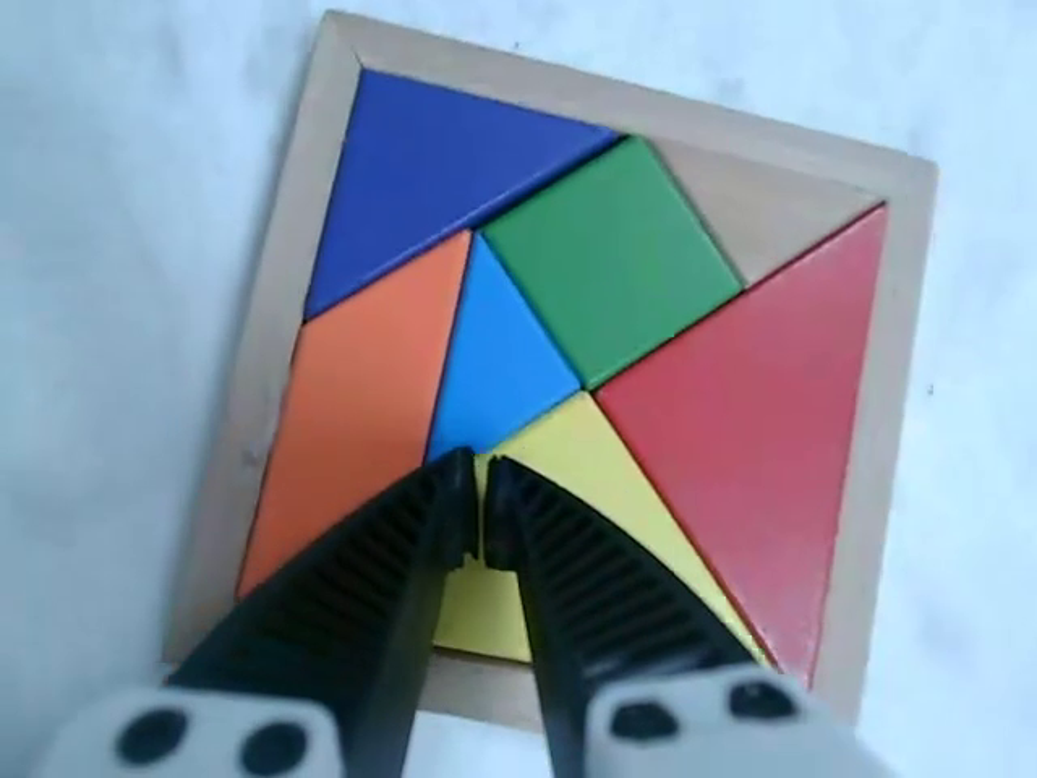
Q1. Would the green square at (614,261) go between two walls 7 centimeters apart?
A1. yes

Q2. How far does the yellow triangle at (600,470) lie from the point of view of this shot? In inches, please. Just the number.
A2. 5

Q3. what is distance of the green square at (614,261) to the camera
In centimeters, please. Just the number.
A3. 14

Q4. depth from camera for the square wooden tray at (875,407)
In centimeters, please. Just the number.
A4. 14

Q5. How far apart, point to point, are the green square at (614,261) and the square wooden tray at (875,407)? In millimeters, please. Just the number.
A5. 57

